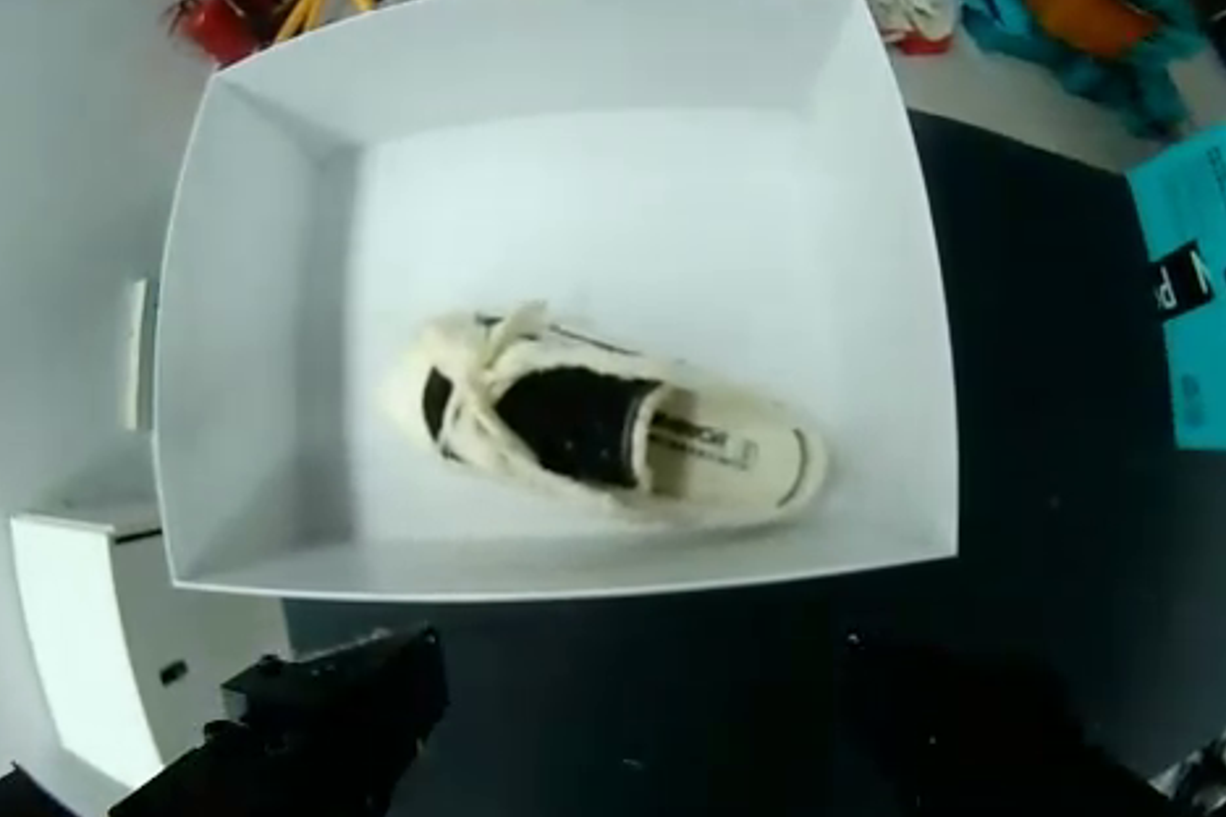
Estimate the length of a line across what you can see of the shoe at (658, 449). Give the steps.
Real span ≈ 24.0 cm
Edge pixels: (411, 348), (803, 509)
Apparent span = √((803 − 411)² + (509 − 348)²) = 424 px
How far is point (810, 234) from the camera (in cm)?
34.3
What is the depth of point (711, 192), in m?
0.342
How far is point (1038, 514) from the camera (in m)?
0.349
